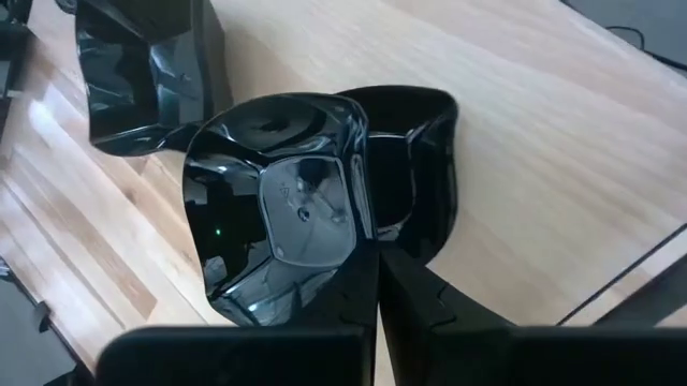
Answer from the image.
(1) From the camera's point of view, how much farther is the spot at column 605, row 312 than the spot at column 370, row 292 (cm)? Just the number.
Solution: 7.6
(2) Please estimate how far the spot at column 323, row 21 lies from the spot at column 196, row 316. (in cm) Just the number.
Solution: 41.4
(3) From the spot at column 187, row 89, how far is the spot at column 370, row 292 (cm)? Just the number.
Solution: 15.2
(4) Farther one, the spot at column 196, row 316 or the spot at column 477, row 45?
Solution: spot at column 196, row 316
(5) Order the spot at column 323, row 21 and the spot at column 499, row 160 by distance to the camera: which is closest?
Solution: spot at column 499, row 160
